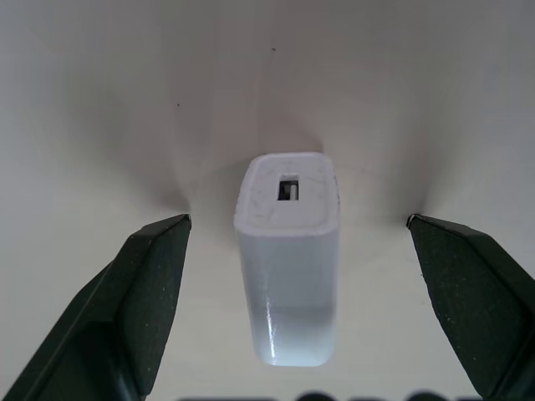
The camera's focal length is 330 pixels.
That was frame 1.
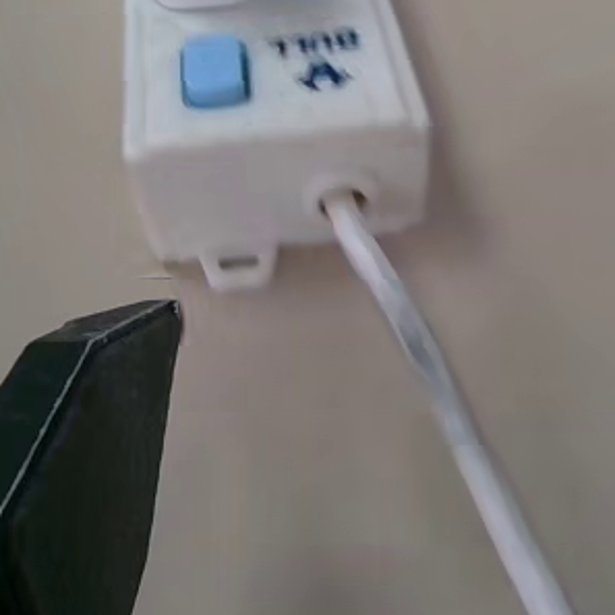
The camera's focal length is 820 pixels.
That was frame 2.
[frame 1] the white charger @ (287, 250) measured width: 0.02 m.
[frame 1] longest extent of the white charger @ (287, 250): 0.06 m.
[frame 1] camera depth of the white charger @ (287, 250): 0.07 m.
